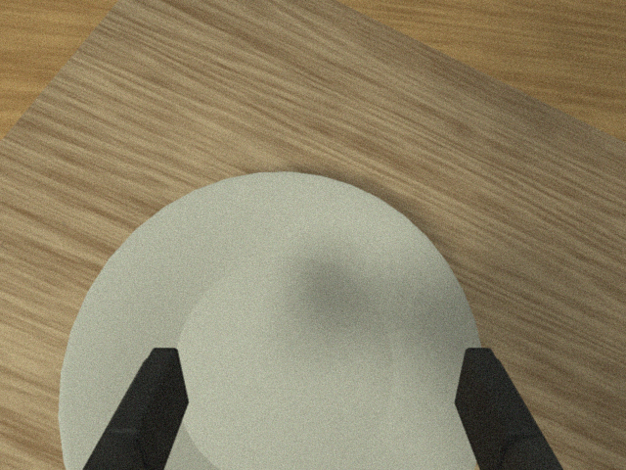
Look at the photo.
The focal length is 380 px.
What's the distance from my viewpoint to the spot at (443,320) (cm)?

20

From where the camera is, is the spot at (437,245) the more distant one compared to the plate at (280,332)? Write 1 for yes and 0 for no.

1

Of the two, the spot at (358,244) and the spot at (522,206), which one is farther back?

spot at (522,206)

